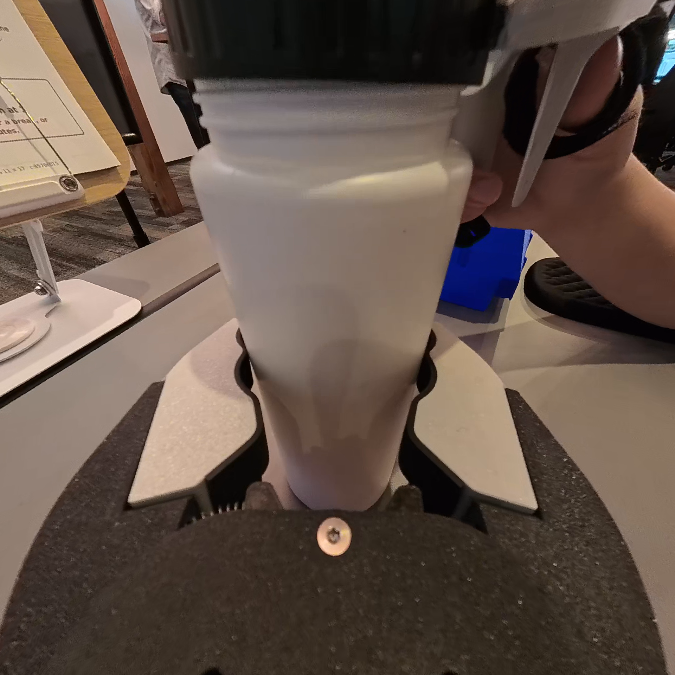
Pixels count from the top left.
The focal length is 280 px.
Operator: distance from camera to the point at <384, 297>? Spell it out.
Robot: sixty-nine millimetres
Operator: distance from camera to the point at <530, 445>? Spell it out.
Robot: seventy-one millimetres
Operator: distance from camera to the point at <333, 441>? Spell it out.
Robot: one hundred seven millimetres
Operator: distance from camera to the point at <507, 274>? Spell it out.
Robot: two hundred eighty-one millimetres
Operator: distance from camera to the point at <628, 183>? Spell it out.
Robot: one hundred fifty-five millimetres
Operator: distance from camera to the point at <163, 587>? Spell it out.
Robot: forty-three millimetres
